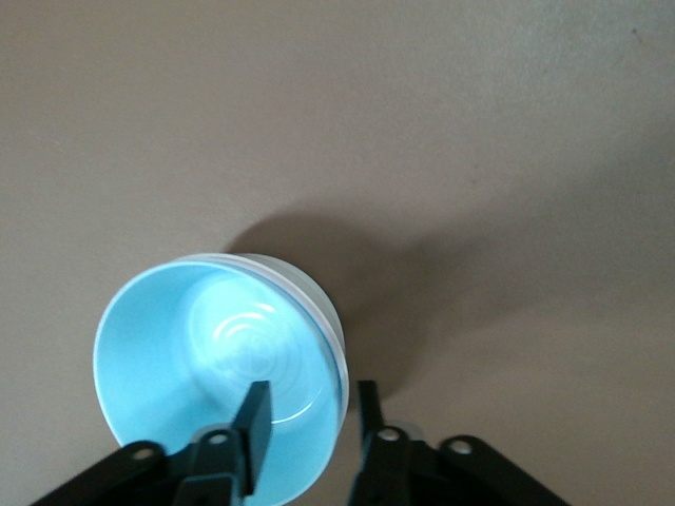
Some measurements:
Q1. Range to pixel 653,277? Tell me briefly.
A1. Measured from the camera, pixel 653,277 is 18.1 centimetres away.

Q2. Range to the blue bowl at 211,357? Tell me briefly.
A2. Measured from the camera, the blue bowl at 211,357 is 21.6 centimetres away.

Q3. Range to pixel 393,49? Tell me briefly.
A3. Measured from the camera, pixel 393,49 is 18.2 centimetres away.

